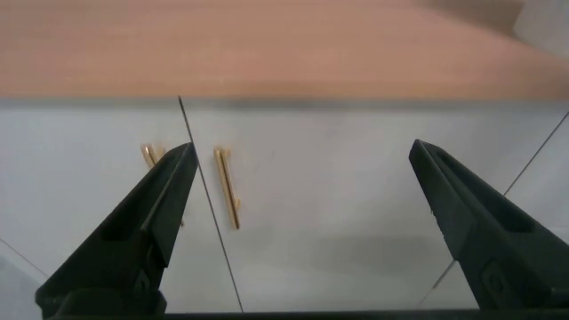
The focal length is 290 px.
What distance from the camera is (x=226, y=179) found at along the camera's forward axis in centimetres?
35.2

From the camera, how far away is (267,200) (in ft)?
1.29

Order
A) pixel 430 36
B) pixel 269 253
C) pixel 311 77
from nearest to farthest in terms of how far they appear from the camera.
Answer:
1. pixel 311 77
2. pixel 430 36
3. pixel 269 253

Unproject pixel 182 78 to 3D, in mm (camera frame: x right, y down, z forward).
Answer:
(-92, -76, 258)

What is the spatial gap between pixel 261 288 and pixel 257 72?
1.766 feet

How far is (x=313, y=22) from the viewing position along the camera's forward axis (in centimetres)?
35.2

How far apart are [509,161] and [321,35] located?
25.8cm

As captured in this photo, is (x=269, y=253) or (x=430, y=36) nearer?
(x=430, y=36)

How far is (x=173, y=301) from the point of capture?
0.76 m

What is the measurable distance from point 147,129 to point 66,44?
14.5 centimetres

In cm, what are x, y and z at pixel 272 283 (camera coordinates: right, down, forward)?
(-2.7, 26.2, 62.6)

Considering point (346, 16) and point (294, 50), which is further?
point (346, 16)

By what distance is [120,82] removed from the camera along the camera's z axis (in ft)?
0.86

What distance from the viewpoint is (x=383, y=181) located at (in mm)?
356

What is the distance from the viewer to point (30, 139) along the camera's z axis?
332mm

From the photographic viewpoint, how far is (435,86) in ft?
0.81

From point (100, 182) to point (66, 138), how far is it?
80 millimetres

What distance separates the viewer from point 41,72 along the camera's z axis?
27.3 cm

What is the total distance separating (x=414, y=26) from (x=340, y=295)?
575mm

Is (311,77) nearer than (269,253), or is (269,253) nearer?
(311,77)

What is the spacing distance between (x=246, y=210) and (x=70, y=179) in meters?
0.24

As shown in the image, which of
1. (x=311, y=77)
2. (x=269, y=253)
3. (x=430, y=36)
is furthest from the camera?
(x=269, y=253)

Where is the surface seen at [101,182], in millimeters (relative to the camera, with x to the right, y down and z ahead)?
(-248, 26, 386)
